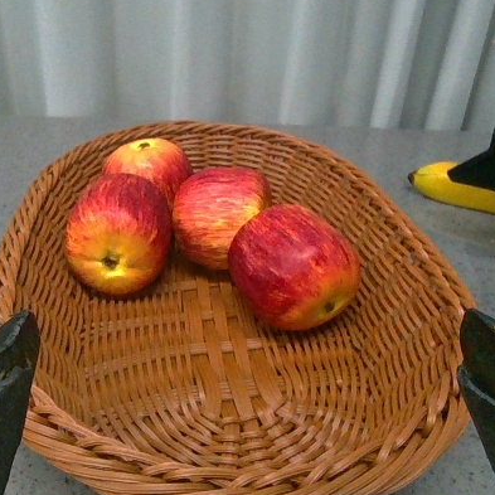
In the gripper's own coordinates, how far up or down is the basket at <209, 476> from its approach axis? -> It's 0.080m down in the gripper's frame.
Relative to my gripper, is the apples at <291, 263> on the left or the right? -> Right, as far as I can tell.
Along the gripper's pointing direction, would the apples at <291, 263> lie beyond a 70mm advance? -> Yes
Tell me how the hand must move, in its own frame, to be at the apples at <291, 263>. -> It's 0.041m right, 0.086m down and 0.138m forward in the gripper's frame.
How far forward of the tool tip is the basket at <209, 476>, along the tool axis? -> Roughly 0.016m.
